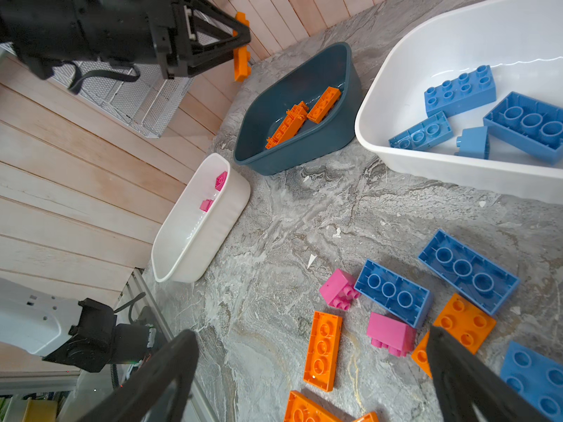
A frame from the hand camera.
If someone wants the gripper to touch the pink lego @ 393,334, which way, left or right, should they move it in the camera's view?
Right.
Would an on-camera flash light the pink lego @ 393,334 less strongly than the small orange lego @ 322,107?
No.
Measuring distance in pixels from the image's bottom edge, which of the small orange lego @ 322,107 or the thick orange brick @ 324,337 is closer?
The thick orange brick.
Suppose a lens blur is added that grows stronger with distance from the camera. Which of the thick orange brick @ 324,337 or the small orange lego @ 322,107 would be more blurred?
The small orange lego.
